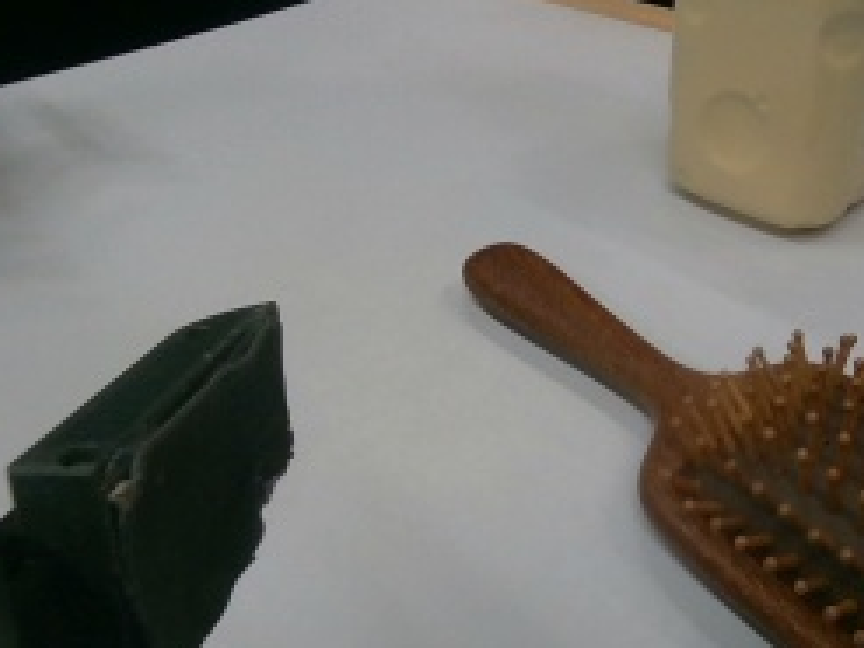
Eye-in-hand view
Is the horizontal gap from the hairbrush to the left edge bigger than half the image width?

yes

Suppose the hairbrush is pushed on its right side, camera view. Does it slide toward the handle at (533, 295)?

yes

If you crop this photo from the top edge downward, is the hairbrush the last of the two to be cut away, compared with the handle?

yes

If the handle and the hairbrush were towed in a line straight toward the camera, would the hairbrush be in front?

yes

